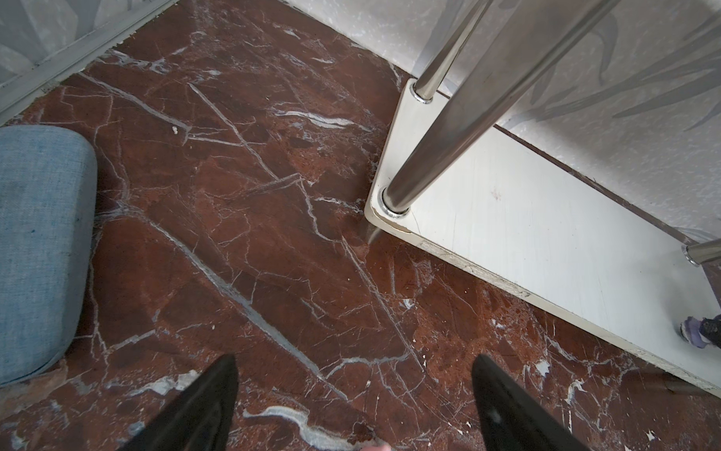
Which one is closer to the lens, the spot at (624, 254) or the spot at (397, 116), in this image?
the spot at (397, 116)
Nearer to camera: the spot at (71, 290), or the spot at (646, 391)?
the spot at (71, 290)
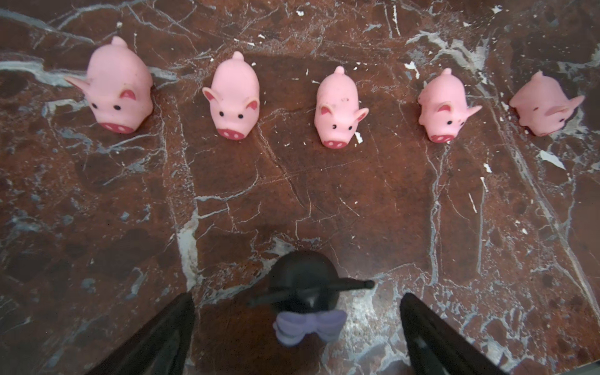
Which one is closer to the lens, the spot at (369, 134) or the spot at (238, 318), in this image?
the spot at (238, 318)
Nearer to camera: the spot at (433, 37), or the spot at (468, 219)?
the spot at (468, 219)
